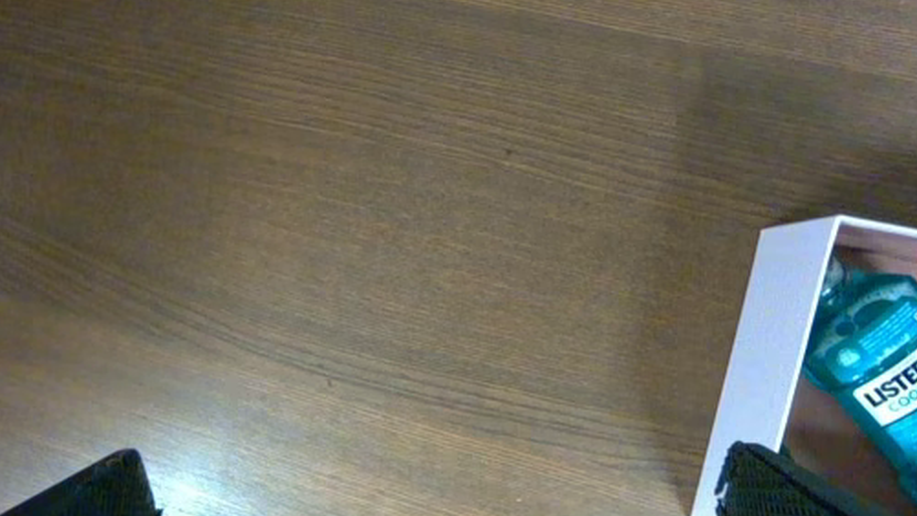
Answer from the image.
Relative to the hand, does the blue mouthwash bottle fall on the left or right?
right
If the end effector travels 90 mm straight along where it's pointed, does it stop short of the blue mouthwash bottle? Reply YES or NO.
YES
